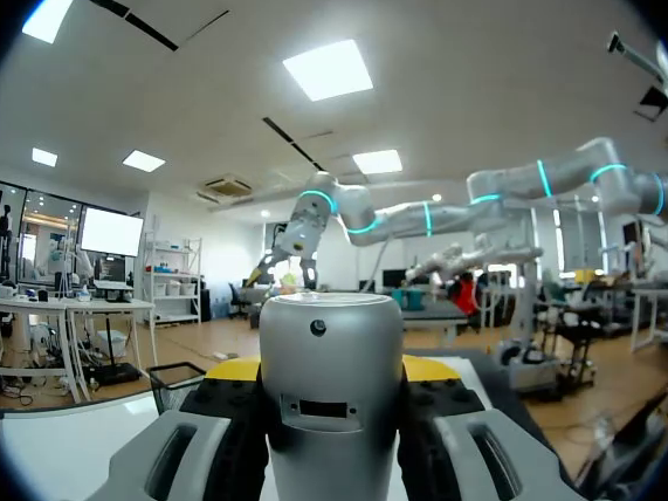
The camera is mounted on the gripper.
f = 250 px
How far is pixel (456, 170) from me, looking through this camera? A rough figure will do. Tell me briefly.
3.4m, roughly.

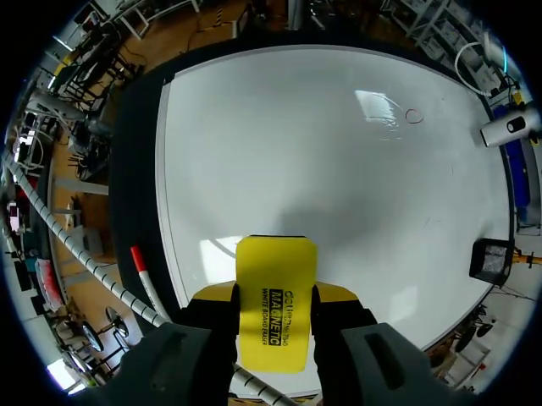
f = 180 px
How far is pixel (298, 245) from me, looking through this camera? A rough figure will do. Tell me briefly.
0.1m, roughly.

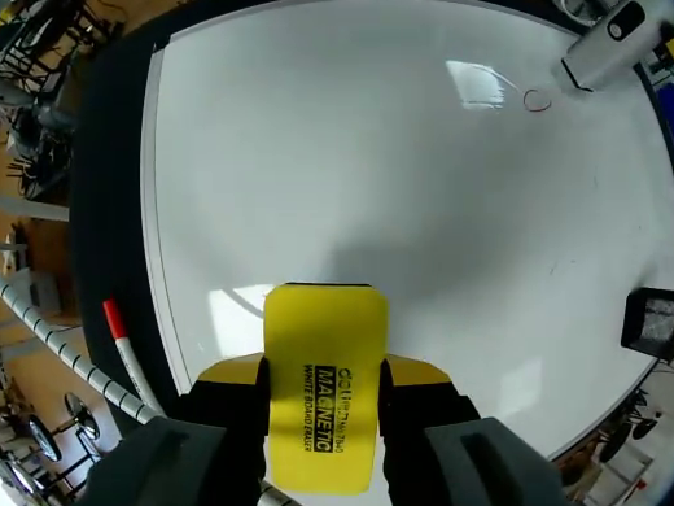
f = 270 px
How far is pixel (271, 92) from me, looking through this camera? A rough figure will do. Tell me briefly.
0.2m, roughly.

